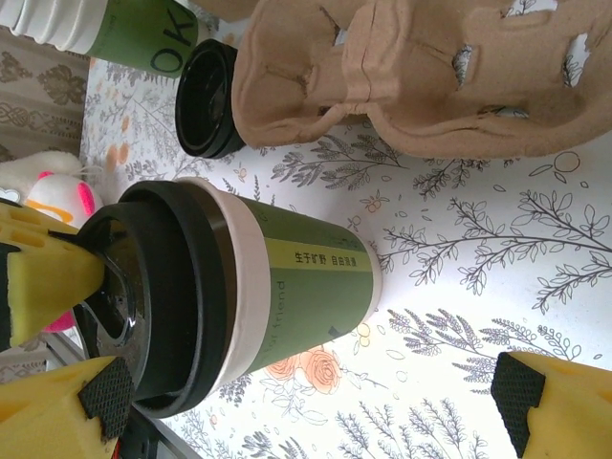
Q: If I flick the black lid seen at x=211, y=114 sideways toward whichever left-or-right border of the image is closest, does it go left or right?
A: left
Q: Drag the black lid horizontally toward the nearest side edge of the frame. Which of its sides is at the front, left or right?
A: left
